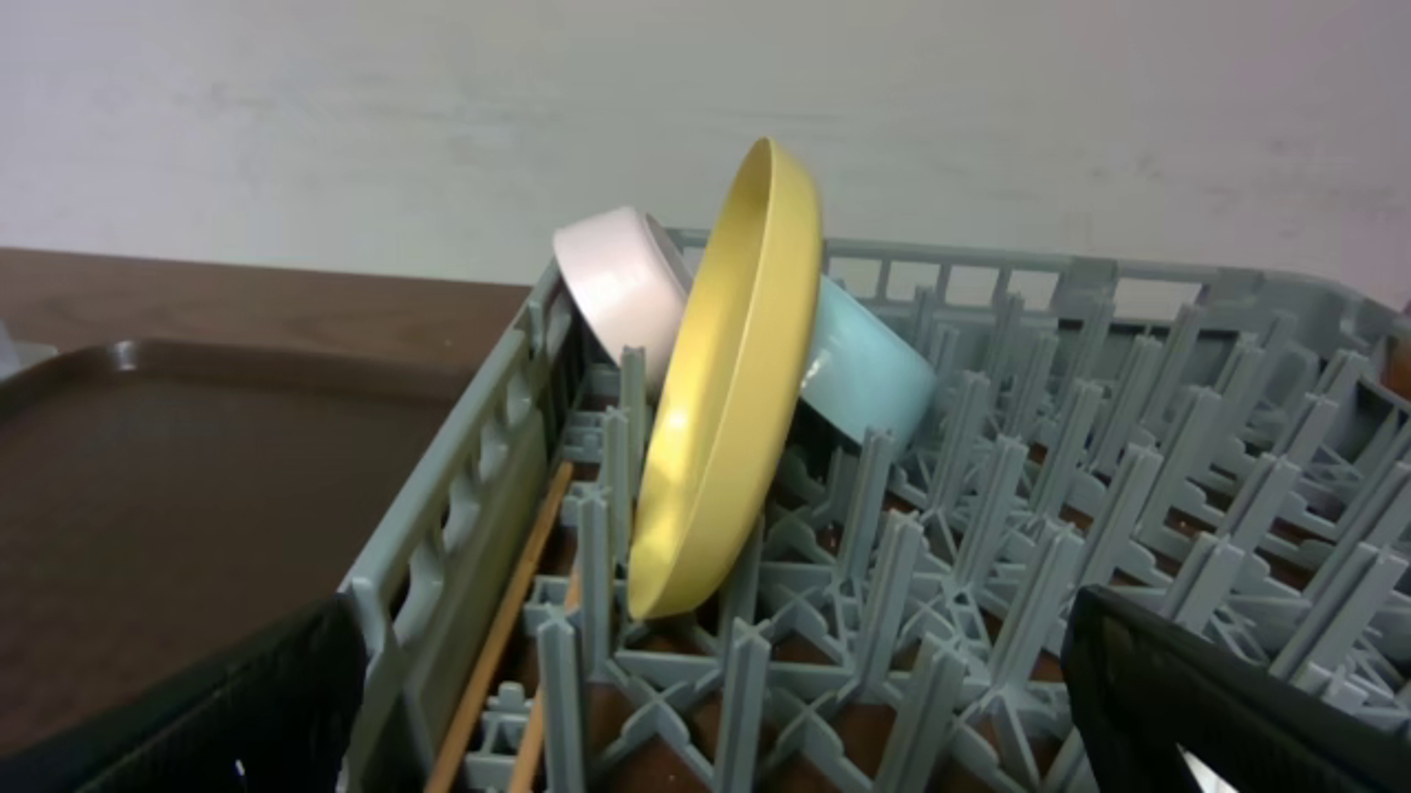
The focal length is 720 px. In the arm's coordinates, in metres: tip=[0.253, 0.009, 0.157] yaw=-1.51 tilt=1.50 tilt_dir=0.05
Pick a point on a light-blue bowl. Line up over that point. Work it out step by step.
Light-blue bowl: at (869, 362)
Going straight down, the gripper lands: below the picture
Error right in the picture: about 0.078 m
Error up in the picture: about 0.221 m
Picture right, in the arm's axes = (cos(yaw), sin(yaw)) = (cos(-1.51), sin(-1.51)) = (0.061, -0.998)
Picture up, in the arm's axes = (-sin(yaw), cos(yaw)) = (0.998, 0.061)
Move = error right * picture right + error up * picture up = 0.078 * (0.061, -0.998) + 0.221 * (0.998, 0.061) = (0.225, -0.064) m
Target = tip + move = (0.253, 0.009) + (0.225, -0.064) = (0.478, -0.055) m
Length of the move = sqrt(0.225^2 + (-0.064)^2) = 0.234 m
Already lined up (within 0.02 m)? 0.234 >= 0.02, so no
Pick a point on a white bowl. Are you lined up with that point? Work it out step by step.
White bowl: at (625, 280)
Going straight down, the gripper lands: below the picture
Error right in the picture: about -0.036 m
Error up in the picture: about 0.280 m
Picture right, in the arm's axes = (cos(yaw), sin(yaw)) = (cos(-1.51), sin(-1.51)) = (0.061, -0.998)
Picture up, in the arm's axes = (-sin(yaw), cos(yaw)) = (0.998, 0.061)
Move = error right * picture right + error up * picture up = -0.036 * (0.061, -0.998) + 0.280 * (0.998, 0.061) = (0.277, 0.053) m
Target = tip + move = (0.253, 0.009) + (0.277, 0.053) = (0.530, 0.062) m
Length of the move = sqrt(0.277^2 + 0.053^2) = 0.282 m
Lined up (within 0.02 m)? 0.282 >= 0.02, so no
